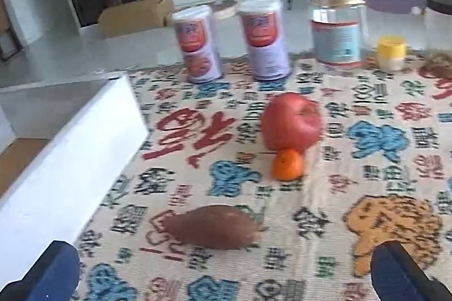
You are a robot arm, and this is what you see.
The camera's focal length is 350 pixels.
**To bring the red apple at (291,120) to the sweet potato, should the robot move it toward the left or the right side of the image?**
Left.

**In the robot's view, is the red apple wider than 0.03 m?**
Yes.

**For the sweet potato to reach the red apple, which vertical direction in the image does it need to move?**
Up.

